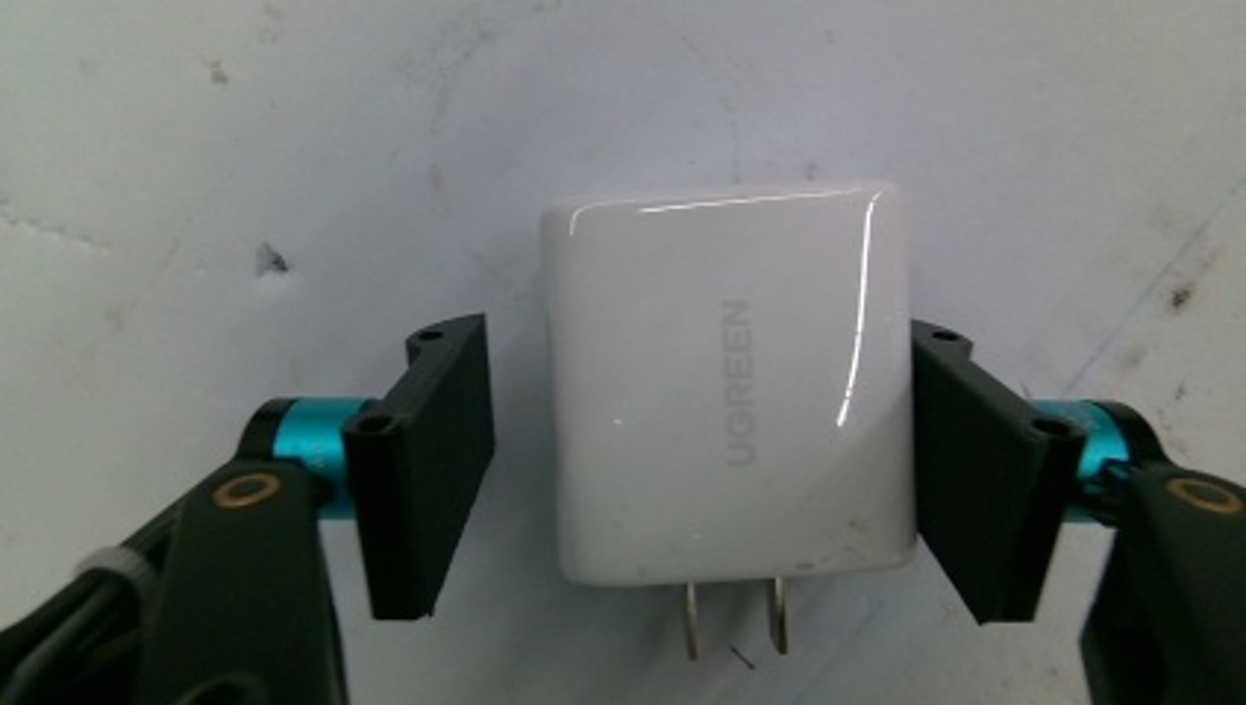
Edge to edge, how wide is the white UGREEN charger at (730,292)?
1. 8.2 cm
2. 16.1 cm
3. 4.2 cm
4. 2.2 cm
3

